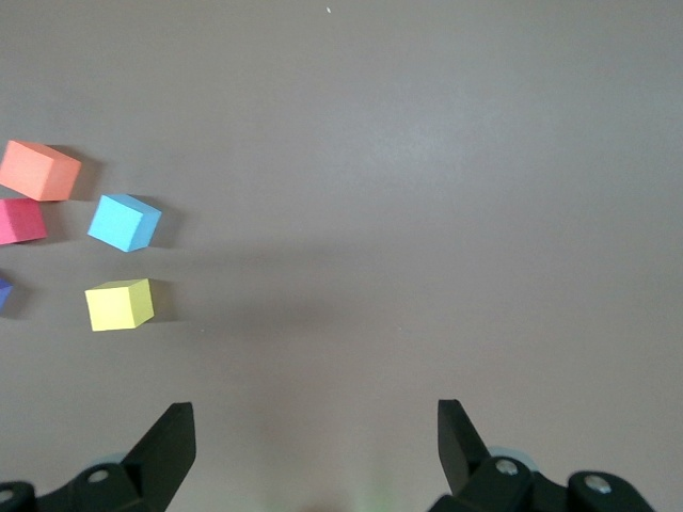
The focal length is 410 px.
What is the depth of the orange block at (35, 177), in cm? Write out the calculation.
Actual size: about 7.7 cm
Edges: (28, 197), (47, 146)
Size in pixels = sqrt((47 - 28)^2 + (197 - 146)^2) = 54 px
Depth = focal length * actual size / size in pixels = 410 * 7.7 / 54 = 58.5 cm
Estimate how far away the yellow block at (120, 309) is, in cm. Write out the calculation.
Actual size: about 6.6 cm
Edges: (117, 282), (122, 328)
Size in pixels = sqrt((122 - 117)^2 + (328 - 282)^2) = 46 px
Depth = focal length * actual size / size in pixels = 410 * 6.6 / 46 = 58.8 cm
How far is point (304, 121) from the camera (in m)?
0.59
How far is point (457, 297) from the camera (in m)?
0.63
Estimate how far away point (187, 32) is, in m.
0.57
